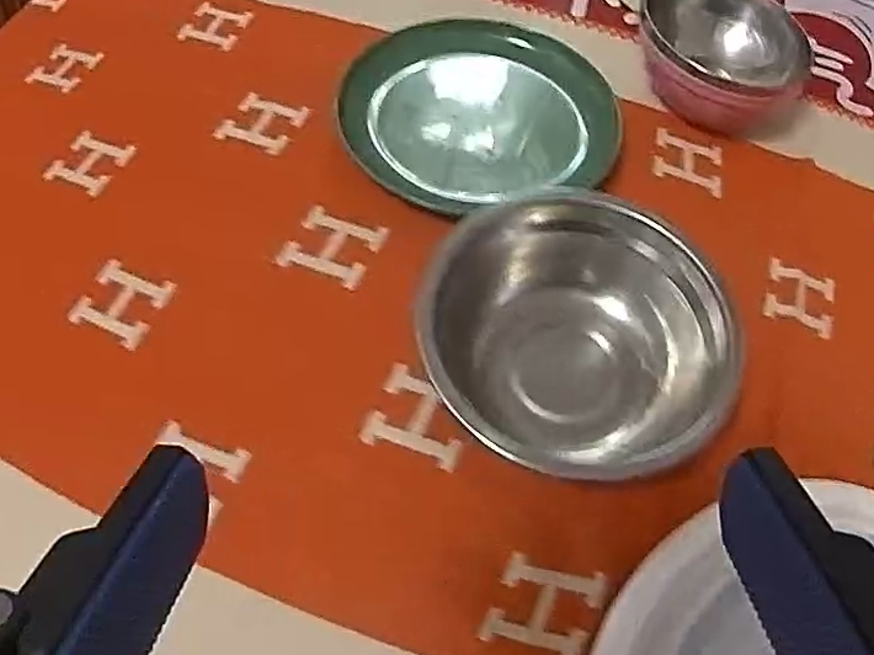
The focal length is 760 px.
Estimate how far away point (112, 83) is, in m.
0.482
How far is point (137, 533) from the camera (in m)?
0.089
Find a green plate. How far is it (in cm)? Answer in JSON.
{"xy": [480, 113], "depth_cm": 48.0}
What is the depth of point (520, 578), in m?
0.315
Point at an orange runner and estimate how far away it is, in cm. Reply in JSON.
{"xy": [166, 212], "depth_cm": 42.0}
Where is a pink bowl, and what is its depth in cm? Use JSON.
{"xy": [720, 101], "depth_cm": 44.4}
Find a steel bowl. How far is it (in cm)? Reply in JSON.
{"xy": [579, 335], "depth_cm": 38.8}
